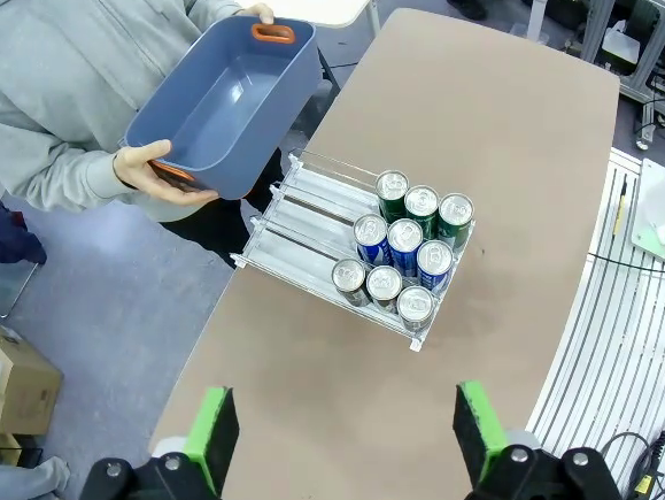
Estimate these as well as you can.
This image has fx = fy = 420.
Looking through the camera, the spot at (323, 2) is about 101.3 centimeters away.
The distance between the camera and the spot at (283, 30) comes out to 57.2 centimeters.
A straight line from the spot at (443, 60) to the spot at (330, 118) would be 30.0 centimeters long.
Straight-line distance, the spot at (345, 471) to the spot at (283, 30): 71.3 centimeters.
